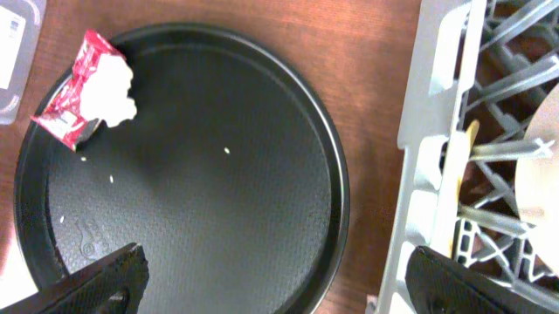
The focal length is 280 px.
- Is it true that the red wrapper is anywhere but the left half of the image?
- no
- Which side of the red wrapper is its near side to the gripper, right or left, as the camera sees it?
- right
